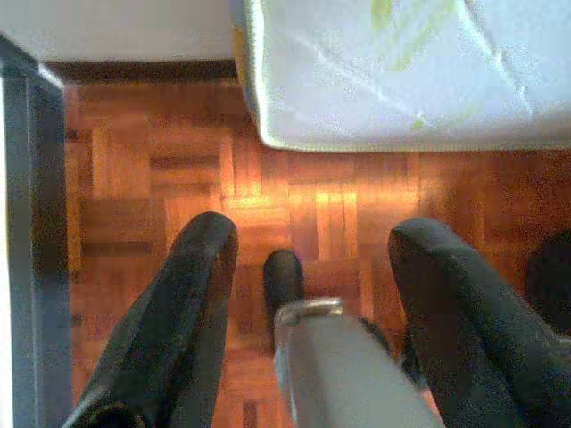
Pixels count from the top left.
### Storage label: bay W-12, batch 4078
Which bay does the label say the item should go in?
The label says it should go in bay W-12.

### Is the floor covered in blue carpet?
No, the floor is bare reddish-brown wood in a parquet pattern.

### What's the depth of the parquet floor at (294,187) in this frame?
66.7 centimeters.

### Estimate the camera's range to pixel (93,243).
65.0 centimeters.

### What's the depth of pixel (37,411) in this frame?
58.0 centimeters.

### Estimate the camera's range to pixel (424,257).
8.4 centimeters.

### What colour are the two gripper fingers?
Black or very dark grey.

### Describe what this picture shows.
Two dark gripper fingers and a grey piece between them are seen above a shiny wooden parquet floor, with a pale, padded mattress-like object at the top right.

